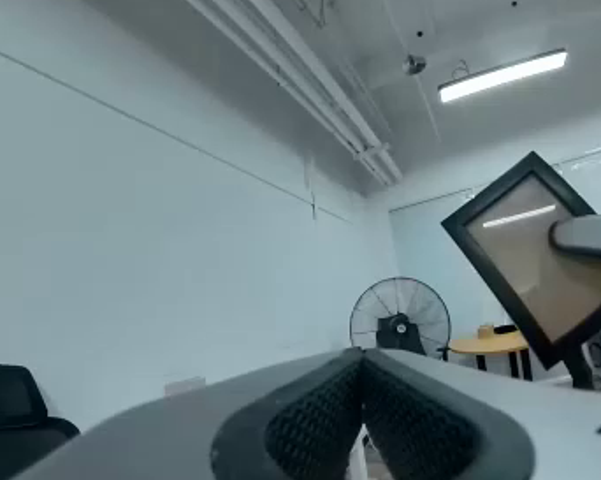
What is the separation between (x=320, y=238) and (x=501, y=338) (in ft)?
6.017

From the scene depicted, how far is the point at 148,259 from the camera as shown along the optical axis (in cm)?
107.7

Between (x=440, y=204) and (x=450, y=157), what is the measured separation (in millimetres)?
622

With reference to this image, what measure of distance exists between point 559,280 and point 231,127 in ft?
5.893

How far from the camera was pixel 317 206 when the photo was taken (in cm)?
231.0

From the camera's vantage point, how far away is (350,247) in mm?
2674

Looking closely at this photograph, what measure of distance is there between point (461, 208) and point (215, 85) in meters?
1.830

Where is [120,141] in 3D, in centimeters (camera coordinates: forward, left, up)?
(103.8, 79.4, 40.0)

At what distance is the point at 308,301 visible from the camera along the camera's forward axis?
1890 millimetres

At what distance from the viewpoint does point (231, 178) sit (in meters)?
1.560

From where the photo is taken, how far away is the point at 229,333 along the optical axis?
1309 millimetres

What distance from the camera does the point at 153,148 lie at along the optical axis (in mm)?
1172

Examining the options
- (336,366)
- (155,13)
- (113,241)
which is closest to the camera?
(336,366)

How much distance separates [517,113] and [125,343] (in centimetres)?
398.0

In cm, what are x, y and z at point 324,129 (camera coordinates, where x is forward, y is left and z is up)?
(285.9, -24.0, 126.1)

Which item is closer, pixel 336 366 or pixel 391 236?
pixel 336 366

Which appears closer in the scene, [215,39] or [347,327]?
[215,39]

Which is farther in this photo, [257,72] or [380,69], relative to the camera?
[380,69]

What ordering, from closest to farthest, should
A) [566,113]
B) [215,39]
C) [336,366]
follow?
[336,366]
[215,39]
[566,113]

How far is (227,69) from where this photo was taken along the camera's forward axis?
1.701 meters

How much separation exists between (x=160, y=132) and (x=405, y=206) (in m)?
2.700

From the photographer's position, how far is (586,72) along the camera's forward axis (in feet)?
5.586

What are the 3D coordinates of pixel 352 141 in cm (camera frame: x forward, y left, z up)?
(228.6, -45.4, 90.3)
